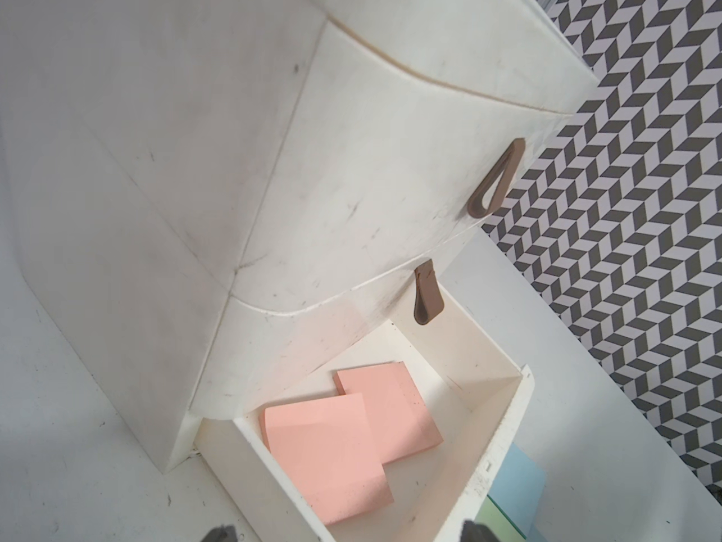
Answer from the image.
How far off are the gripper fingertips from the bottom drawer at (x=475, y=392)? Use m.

About 0.30 metres straight-line.

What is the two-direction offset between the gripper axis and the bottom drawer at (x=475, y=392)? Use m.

Aligning the claw with the bottom drawer at (x=475, y=392) in the gripper's frame takes 0.14 metres right and 0.14 metres down.

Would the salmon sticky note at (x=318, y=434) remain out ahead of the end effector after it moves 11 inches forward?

no

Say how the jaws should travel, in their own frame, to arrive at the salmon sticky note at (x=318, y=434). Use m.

Move 0.01 metres left, 0.11 metres down and 0.15 metres forward.

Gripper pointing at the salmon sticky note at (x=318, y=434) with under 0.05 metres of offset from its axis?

no

